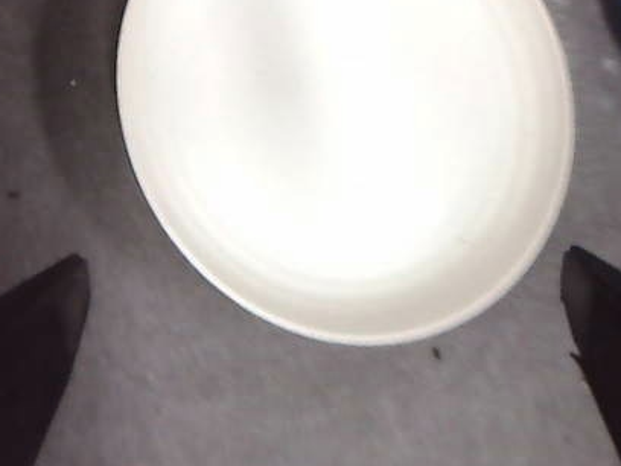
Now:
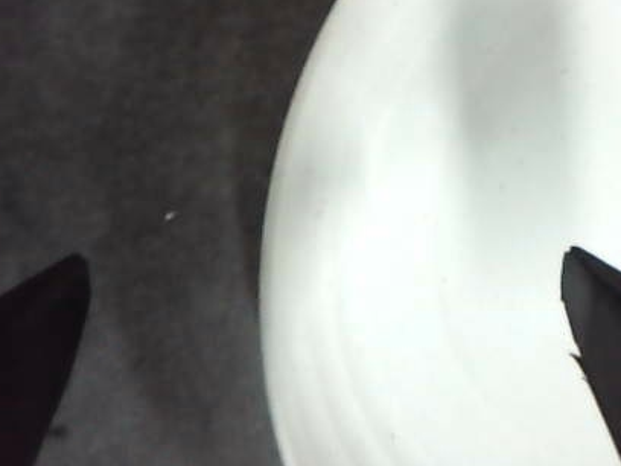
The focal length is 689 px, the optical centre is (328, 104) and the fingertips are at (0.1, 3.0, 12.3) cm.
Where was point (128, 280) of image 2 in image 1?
[50, 114]
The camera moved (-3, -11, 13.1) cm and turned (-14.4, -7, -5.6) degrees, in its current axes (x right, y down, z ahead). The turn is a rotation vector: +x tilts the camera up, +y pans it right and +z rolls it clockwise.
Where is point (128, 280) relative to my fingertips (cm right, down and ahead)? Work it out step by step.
Match in image 1: (50, 114)
Lens distortion: small
Without the rotation = (50, 114) rotated by (14.4, 7, 5.6) degrees = (145, -82)
Disparity in y = -82 − 280 = -362 px
Pixels from centre = -82 − 104 = -186 px
Depth = (focal length × move down − pixels from centre × move ahead) ÷ disparity = (689 × (-11) − (-186) × 13.1) ÷ (-362) = (-7579 − (-2436.6)) ÷ (-362) = -5142.4 ÷ (-362) = 14.2 cm
Right of the camera = (x − centre x) × depth ÷ focal length = (128 − 328) × 14.2 ÷ 689 = -4.1 cm
Down from the camera = (y − centre y) × depth ÷ focal length = (280 − 104) × 14.2 ÷ 689 = 3.6 cm
Offset = (right, down, depth) − fingertips = (-4.1, 3.6, 14.2) − (0.1, 3.0, 12.3) = (-4.2, 0.6, 1.9) cm
Is that point where the fingertips would close? no
